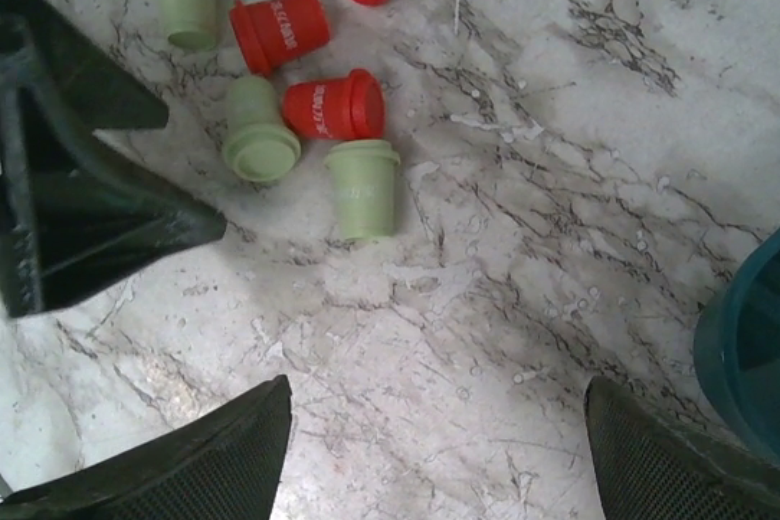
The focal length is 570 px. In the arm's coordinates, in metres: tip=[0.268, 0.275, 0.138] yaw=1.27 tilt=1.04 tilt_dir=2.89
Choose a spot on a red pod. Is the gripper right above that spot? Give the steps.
Red pod: at (278, 29)
Where the gripper would land: (456, 406)
Gap right in the picture ≈ -0.083 m
Gap up in the picture ≈ 0.179 m
Picture right, in the arm's axes = (cos(yaw), sin(yaw)) = (cos(1.27), sin(1.27)) = (0.296, 0.955)
Picture up, in the arm's axes = (-sin(yaw), cos(yaw)) = (-0.955, 0.296)
Move = gap right * picture right + gap up * picture up = -0.083 * (0.296, 0.955) + 0.179 * (-0.955, 0.296) = (-0.196, -0.026) m
New position = tip + move = (0.268, 0.275) + (-0.196, -0.026) = (0.072, 0.249) m
Length of the move = sqrt((-0.196)^2 + (-0.026)^2) = 0.198 m
Lined up (within 0.02 m)? 0.198 >= 0.02, so no
